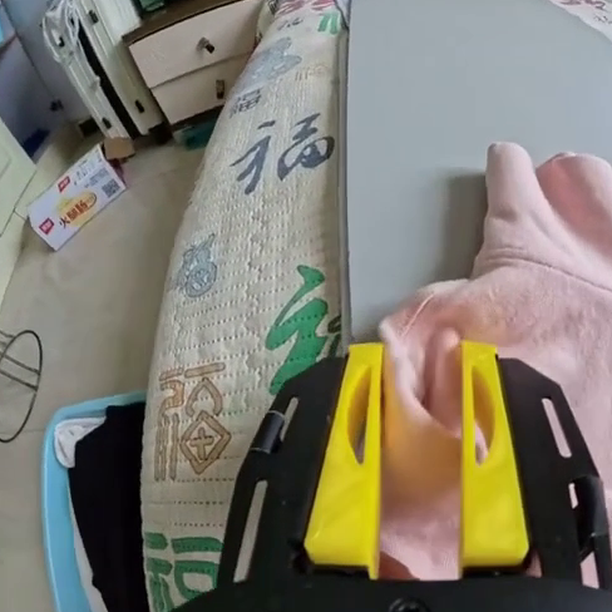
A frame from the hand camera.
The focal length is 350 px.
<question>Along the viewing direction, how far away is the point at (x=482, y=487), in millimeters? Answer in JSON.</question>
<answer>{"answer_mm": 61}</answer>
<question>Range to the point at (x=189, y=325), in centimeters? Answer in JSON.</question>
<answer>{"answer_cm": 29.0}</answer>
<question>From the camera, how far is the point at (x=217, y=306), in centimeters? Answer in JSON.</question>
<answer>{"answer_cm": 28.4}</answer>
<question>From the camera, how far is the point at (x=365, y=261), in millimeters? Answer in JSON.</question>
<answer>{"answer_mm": 232}</answer>
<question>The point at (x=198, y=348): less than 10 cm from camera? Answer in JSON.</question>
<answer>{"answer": false}</answer>
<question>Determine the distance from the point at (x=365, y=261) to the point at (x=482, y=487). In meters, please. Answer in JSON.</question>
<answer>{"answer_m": 0.184}</answer>
